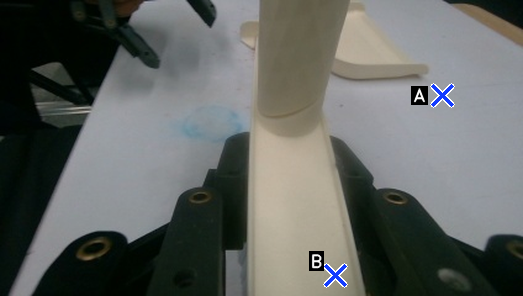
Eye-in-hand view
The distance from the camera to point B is 6.4 cm.
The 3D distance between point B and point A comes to 26.4 cm.
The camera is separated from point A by 25.9 cm.
